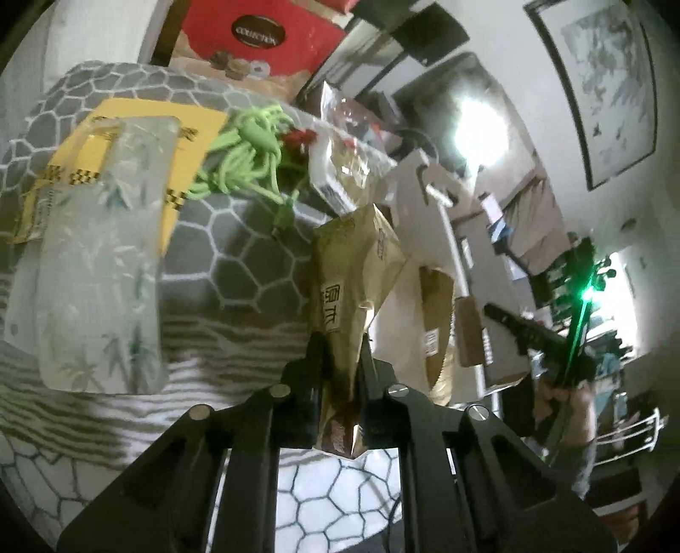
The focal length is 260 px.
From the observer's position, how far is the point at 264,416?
64mm

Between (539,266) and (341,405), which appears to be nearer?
(341,405)

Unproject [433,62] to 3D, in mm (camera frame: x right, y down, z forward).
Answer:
(336, -742, 651)

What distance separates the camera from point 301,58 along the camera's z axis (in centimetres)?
41.7

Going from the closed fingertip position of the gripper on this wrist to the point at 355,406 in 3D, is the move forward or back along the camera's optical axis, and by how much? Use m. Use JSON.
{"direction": "back", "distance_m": 0.041}

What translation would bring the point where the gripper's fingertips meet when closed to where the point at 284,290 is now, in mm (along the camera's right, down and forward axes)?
(-34, -24, 35)

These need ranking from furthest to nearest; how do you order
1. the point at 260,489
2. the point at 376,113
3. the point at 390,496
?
the point at 376,113 > the point at 390,496 > the point at 260,489

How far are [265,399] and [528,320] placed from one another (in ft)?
0.990

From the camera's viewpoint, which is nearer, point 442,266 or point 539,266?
point 442,266

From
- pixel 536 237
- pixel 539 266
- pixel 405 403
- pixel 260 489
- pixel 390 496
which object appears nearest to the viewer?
pixel 260 489

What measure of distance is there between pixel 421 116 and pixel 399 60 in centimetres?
23.2

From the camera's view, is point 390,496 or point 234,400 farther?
point 390,496

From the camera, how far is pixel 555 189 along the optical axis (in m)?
1.382

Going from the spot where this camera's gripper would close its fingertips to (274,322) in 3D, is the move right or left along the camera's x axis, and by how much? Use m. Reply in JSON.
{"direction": "left", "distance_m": 0.038}

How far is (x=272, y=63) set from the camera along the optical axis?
417 mm

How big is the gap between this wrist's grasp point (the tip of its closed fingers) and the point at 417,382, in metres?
0.055

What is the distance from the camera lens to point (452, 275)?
0.195m

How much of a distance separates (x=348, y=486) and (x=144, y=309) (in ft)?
0.527

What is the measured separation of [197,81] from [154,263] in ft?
0.662

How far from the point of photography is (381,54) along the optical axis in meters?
0.748

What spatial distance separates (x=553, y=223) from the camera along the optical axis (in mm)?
1325

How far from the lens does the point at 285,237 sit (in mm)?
181

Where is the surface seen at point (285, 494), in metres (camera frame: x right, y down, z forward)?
(-0.030, 0.127, 0.109)

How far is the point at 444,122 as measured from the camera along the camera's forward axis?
2.314 feet

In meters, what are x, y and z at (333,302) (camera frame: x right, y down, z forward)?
(-0.002, 0.013, 0.120)

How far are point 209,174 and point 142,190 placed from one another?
0.052m

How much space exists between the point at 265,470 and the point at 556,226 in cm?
209.5
